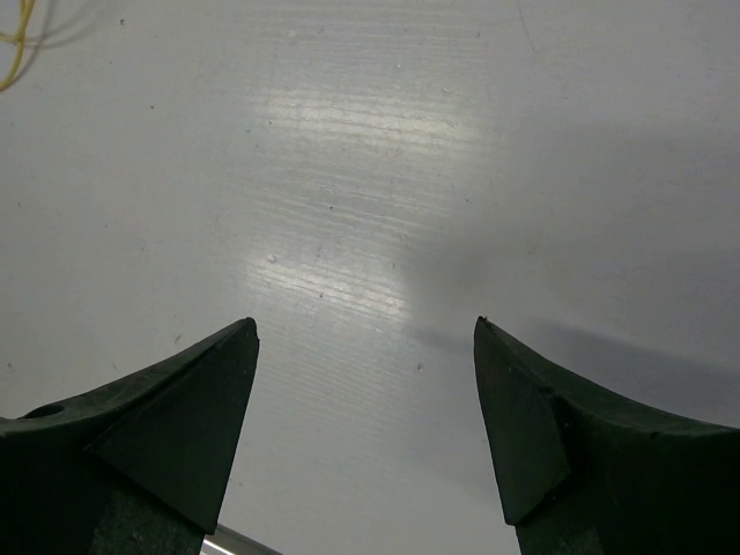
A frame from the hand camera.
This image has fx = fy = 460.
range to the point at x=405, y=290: 21.3 centimetres
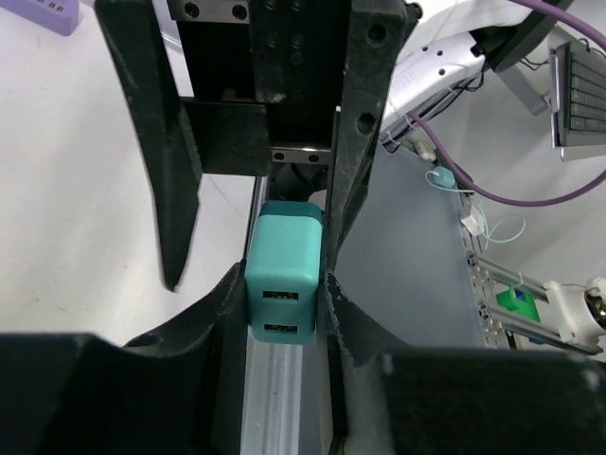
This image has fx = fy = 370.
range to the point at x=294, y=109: 16.4 centimetres
